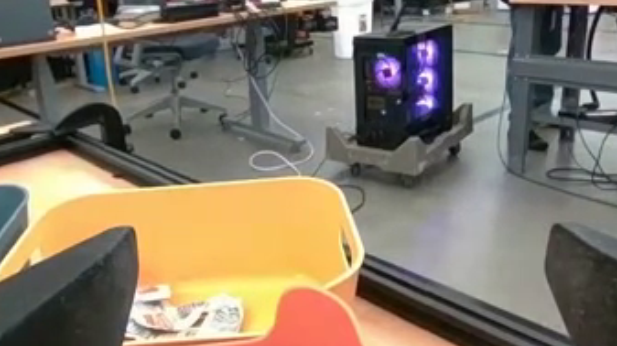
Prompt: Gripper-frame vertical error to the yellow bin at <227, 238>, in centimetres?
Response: down: 16.5cm

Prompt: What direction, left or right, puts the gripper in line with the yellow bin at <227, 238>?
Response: left

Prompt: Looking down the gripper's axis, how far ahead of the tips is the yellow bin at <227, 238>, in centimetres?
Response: ~29.5cm

